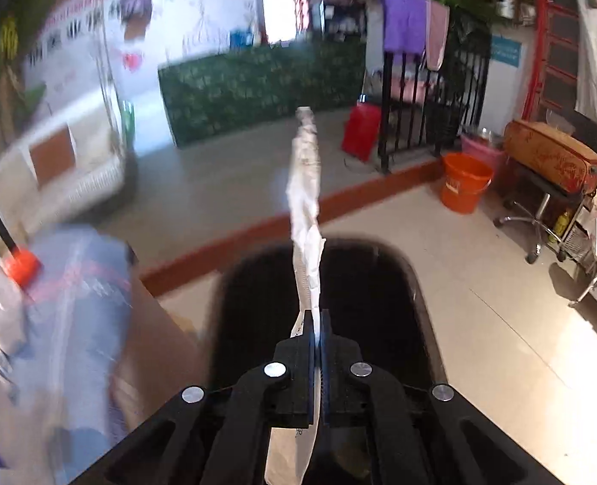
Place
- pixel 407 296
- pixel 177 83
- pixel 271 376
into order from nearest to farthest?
pixel 271 376 < pixel 407 296 < pixel 177 83

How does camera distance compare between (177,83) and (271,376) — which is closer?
(271,376)

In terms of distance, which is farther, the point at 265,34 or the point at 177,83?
the point at 265,34

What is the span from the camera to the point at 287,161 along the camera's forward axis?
1.493 metres

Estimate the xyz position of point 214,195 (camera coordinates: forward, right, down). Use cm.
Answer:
(129.7, -43.4, -24.1)

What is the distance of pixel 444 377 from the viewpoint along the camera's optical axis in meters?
0.170

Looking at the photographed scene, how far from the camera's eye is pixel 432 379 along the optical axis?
171 mm

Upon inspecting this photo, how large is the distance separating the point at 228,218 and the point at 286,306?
85.0 cm

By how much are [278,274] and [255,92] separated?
2.056 meters

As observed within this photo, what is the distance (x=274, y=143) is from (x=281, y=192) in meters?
0.664

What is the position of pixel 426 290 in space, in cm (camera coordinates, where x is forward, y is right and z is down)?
(92.1, 49.3, 18.2)

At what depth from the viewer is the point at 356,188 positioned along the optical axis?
48.76 inches

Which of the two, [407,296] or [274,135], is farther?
[274,135]

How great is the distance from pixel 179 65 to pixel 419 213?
6.443ft

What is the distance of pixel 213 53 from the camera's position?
1.574 meters

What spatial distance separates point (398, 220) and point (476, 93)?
1.220 metres

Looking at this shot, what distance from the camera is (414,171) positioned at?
4.468 ft

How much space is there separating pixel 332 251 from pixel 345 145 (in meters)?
1.370

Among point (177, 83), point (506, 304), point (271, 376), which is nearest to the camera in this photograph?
point (271, 376)

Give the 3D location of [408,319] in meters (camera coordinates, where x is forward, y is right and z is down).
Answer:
(0.236, 0.107, 0.075)

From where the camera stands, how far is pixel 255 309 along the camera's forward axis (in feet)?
1.103

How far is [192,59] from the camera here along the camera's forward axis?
1533mm

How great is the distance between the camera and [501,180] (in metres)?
1.306
